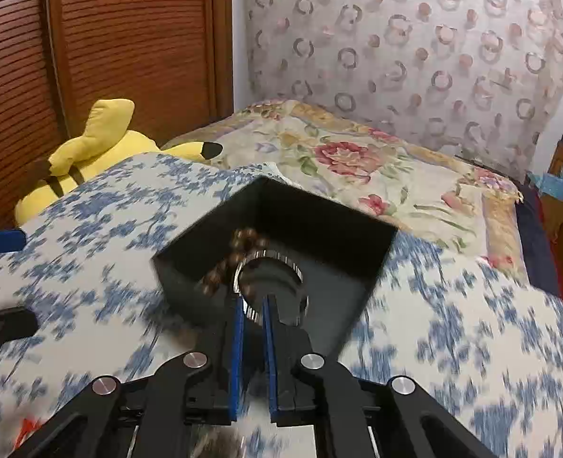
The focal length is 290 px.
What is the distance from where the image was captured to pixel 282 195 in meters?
0.25

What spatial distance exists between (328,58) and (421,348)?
6.620ft

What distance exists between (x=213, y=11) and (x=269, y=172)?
816 millimetres

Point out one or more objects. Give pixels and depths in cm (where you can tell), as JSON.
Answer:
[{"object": "yellow plush toy", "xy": [88, 167], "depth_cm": 54.1}, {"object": "brown bead bracelet", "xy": [228, 257]}, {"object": "black open box", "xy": [278, 262], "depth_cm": 22.5}, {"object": "wooden sliding door", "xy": [17, 30]}, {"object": "flowered bed", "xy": [349, 158], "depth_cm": 105.7}]

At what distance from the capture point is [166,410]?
0.06 m

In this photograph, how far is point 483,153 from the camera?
63.11 inches

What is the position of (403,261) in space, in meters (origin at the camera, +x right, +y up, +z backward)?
(0.117, -0.030, -0.263)

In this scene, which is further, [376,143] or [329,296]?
[376,143]

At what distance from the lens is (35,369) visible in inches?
5.72

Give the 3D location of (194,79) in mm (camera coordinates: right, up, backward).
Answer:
(-357, 638, -1083)

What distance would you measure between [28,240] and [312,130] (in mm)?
1151

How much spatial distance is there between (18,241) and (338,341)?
254 mm

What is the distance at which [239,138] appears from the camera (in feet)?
3.39

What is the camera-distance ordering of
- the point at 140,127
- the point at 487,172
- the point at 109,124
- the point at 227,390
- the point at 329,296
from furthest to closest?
the point at 487,172 → the point at 140,127 → the point at 109,124 → the point at 329,296 → the point at 227,390

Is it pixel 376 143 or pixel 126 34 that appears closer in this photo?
pixel 126 34

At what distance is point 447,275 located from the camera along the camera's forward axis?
0.25 metres

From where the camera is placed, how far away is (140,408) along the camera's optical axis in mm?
60

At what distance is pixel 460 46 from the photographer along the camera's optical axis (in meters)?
1.30
